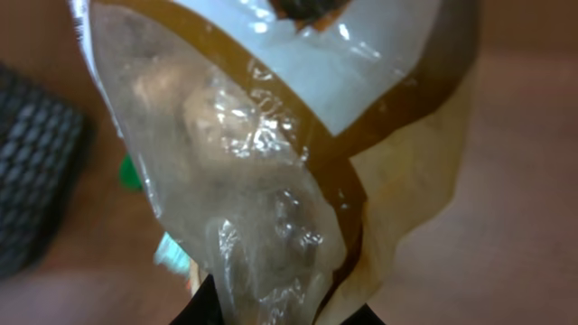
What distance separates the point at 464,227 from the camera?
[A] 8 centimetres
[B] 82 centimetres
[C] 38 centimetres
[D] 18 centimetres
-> C
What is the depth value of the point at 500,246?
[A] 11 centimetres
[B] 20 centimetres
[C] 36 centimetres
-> C
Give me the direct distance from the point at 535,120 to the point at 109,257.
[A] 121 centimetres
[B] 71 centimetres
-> B
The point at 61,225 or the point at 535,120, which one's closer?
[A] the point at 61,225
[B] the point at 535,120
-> B
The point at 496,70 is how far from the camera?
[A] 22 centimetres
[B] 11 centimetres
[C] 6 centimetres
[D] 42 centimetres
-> D
